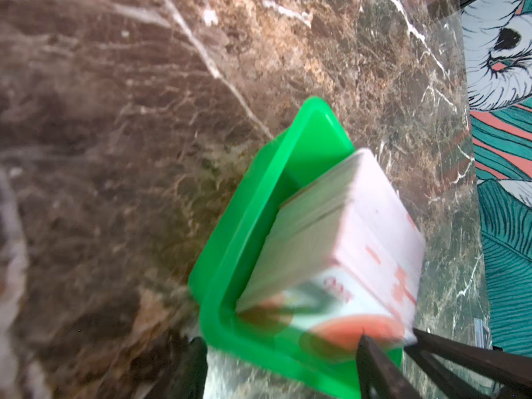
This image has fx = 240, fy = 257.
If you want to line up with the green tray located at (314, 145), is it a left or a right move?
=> Going by the photo, right.
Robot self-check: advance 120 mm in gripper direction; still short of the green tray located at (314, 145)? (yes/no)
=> no
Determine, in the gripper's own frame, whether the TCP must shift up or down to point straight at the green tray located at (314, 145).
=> It's up in the gripper's frame.
